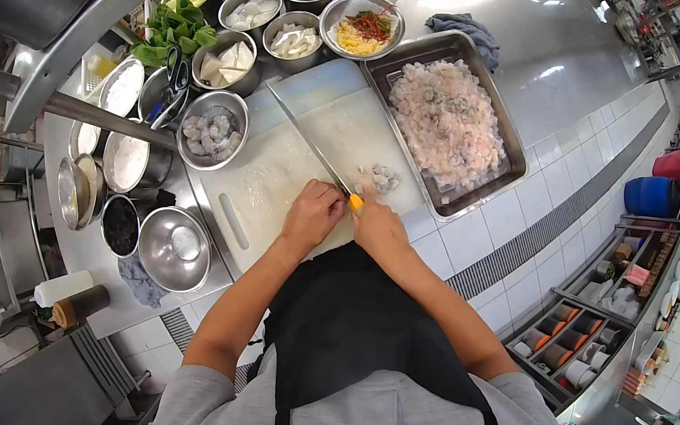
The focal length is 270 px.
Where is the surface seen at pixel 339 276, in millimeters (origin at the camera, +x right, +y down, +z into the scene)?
(-2, 117, 487)

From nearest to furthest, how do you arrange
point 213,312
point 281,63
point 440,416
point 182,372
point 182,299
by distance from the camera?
point 440,416 < point 182,372 < point 213,312 < point 281,63 < point 182,299

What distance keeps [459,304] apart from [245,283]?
318 mm

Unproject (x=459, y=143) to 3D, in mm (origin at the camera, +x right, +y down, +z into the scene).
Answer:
(238, -139, 486)

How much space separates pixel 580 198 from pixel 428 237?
5.019 feet

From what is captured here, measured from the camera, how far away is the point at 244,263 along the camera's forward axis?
0.506 metres

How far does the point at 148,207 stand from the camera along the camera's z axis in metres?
0.519

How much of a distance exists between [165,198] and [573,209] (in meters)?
2.620

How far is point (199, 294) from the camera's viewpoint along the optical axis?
555 mm

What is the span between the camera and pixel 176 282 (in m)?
0.451

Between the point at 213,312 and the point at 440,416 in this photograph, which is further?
the point at 213,312

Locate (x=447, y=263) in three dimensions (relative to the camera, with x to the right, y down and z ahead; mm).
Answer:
(650, 311, 1522)

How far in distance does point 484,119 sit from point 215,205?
60.3cm

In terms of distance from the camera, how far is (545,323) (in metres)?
1.262

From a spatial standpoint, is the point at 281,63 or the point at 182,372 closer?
the point at 182,372

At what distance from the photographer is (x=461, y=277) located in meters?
1.793

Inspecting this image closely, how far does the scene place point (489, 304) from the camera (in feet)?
5.040

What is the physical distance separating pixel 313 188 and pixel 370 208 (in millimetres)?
101

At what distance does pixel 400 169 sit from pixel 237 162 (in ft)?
1.038

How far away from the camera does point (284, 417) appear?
0.173 meters

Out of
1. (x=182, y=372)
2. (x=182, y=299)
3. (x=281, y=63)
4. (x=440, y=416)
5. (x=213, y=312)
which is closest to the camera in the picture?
(x=440, y=416)

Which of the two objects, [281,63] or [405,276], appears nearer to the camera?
[405,276]

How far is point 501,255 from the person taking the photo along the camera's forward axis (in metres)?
1.818
